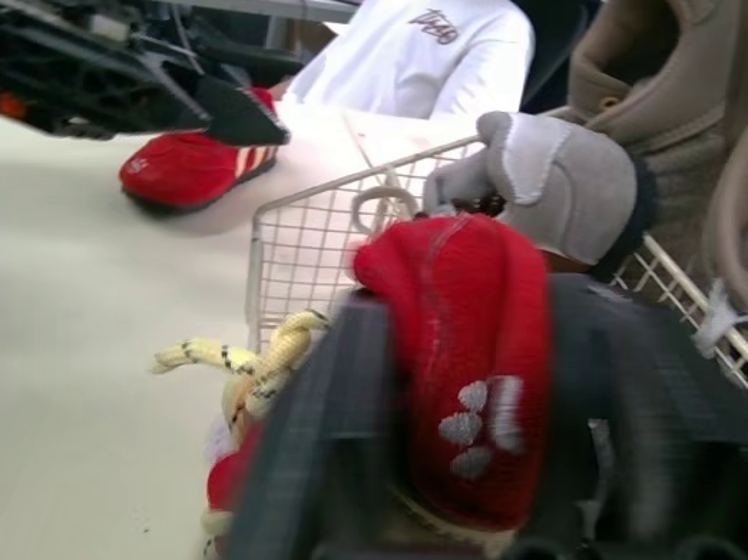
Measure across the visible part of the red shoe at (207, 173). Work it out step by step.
Physical size ≈ 12.1 cm
Edge pixels: (119, 173), (264, 173)
Apparent size = 264 - 119 = 145 px
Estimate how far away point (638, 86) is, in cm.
20.9
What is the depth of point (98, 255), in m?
0.37
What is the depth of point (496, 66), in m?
0.88
